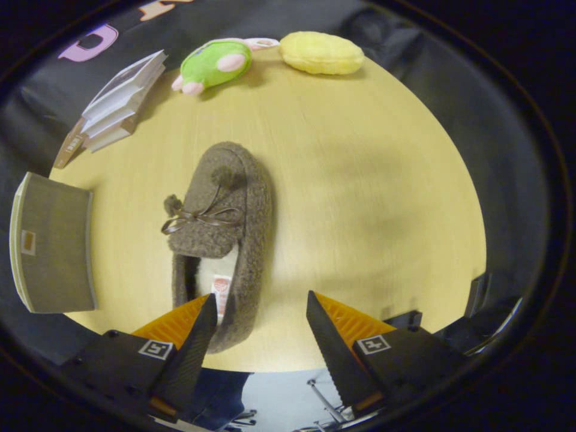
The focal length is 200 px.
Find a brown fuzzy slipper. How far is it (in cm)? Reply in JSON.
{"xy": [216, 228], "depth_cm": 15.5}
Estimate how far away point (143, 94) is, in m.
0.267
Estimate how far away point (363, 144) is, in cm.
23.0
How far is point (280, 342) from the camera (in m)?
0.197
